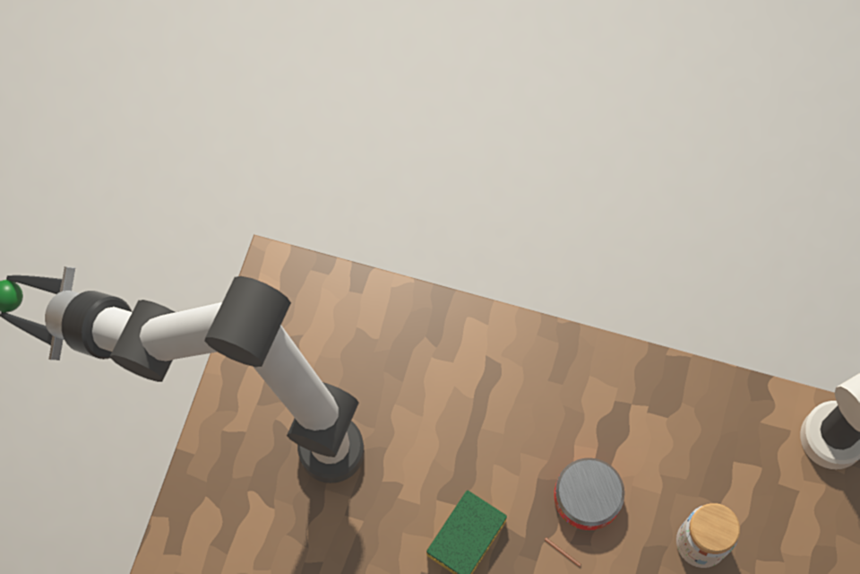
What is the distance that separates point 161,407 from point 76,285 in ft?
1.02

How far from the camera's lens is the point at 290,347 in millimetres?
1437

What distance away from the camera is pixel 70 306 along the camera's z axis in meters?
1.56

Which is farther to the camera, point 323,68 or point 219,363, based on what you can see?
point 323,68

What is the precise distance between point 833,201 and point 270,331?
1.77 metres

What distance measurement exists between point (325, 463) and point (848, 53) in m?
1.73

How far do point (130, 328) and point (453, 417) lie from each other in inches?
18.54

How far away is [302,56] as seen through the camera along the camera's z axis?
2.95 meters

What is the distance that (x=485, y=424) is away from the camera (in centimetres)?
178.9

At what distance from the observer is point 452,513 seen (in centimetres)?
172.2

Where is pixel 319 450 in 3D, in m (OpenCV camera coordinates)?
(-0.128, 0.190, 1.630)

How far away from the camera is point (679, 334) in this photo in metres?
2.73

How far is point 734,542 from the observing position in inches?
64.48

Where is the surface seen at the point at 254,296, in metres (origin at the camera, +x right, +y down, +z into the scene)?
(-0.169, 0.009, 1.357)

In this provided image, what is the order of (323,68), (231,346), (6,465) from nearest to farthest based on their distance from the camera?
1. (231,346)
2. (6,465)
3. (323,68)

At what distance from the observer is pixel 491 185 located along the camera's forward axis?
2.84m

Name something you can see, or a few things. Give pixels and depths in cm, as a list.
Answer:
- jar (708, 535): 164.0 cm
- can (589, 493): 172.1 cm

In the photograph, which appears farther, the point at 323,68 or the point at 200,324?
the point at 323,68
